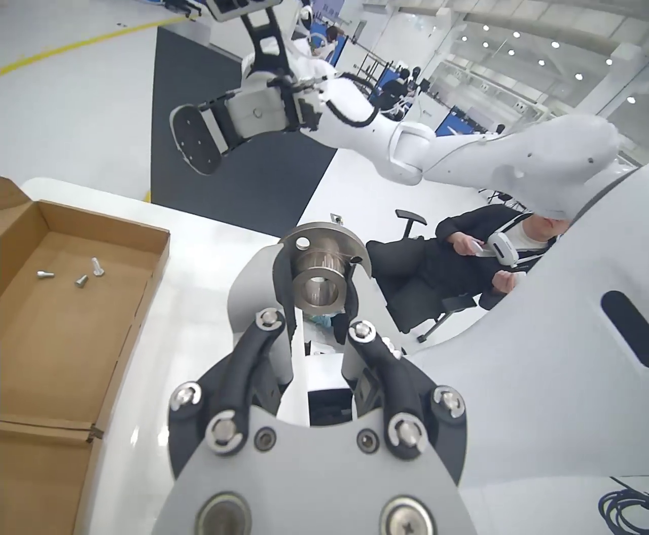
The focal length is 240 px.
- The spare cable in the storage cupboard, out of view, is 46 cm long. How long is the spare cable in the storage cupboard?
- The spare cable in the storage cupboard is 46 cm long.
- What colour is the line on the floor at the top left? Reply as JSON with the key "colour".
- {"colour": "yellow"}
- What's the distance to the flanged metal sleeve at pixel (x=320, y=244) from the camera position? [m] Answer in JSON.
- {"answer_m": 0.122}
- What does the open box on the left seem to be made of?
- Brown cardboard
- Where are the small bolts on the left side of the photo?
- The small bolts are in the open box.
